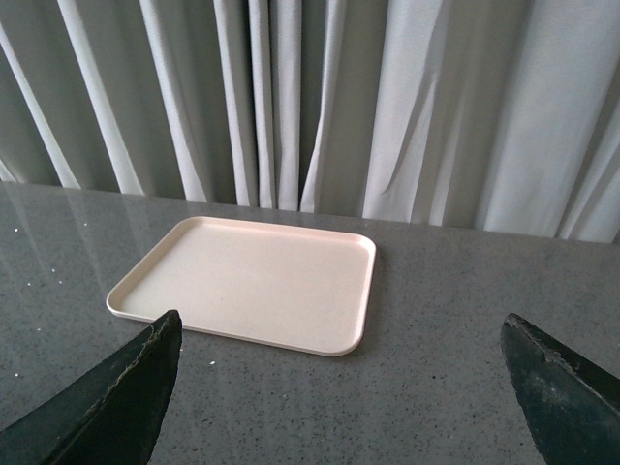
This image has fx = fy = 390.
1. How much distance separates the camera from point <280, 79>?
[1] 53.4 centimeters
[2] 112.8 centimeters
1
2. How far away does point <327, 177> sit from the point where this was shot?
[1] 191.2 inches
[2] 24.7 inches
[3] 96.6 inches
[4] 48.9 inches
2
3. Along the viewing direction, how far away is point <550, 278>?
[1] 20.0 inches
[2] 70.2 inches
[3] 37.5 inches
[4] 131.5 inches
1
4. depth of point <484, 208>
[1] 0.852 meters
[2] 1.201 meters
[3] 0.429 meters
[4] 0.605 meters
4
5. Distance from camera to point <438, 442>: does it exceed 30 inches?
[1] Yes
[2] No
2
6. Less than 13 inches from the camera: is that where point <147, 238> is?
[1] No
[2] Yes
1
